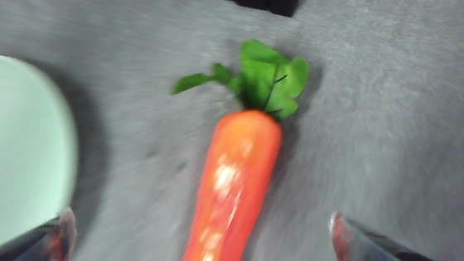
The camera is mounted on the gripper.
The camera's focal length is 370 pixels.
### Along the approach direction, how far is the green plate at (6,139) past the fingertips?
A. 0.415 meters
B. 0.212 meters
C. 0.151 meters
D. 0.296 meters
C

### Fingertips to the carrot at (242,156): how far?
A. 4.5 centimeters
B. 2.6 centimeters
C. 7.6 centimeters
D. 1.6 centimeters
C

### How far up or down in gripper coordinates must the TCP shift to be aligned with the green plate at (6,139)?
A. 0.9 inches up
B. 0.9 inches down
B

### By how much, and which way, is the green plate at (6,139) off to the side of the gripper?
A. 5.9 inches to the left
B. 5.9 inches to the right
A

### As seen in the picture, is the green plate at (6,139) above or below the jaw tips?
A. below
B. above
B

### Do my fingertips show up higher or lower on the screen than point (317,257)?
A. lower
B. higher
B

